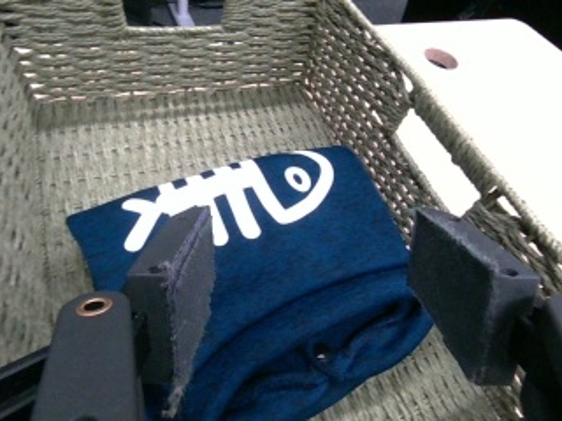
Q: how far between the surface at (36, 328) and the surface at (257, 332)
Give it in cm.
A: 11.8 cm.
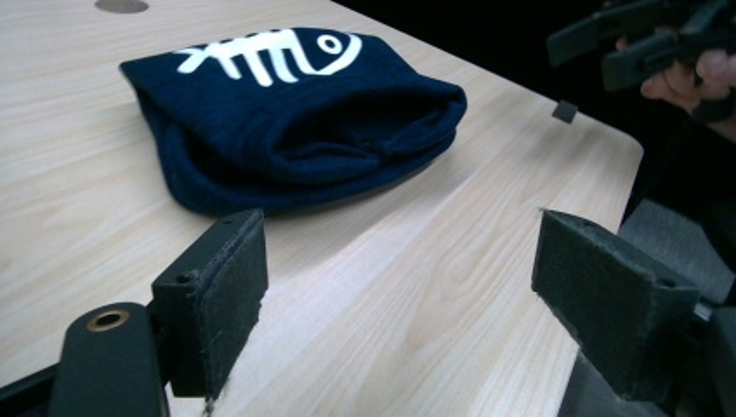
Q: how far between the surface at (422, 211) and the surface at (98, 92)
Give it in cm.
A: 25.9 cm.
